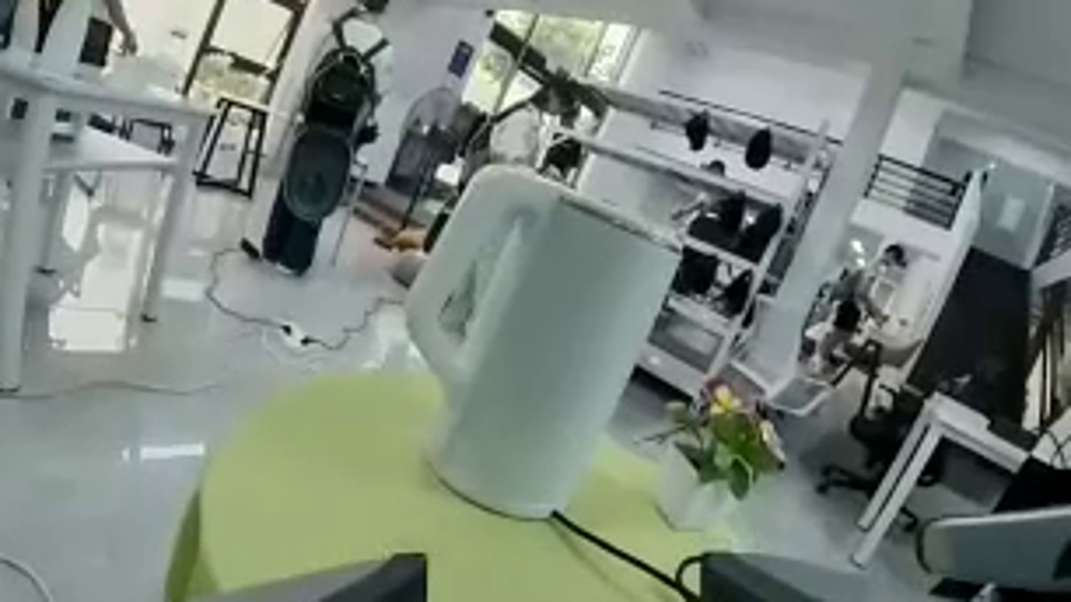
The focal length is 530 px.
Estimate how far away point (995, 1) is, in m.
2.071
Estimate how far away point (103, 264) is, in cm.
176.7
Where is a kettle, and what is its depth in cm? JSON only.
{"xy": [537, 299], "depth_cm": 37.9}
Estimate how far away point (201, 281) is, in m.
2.054
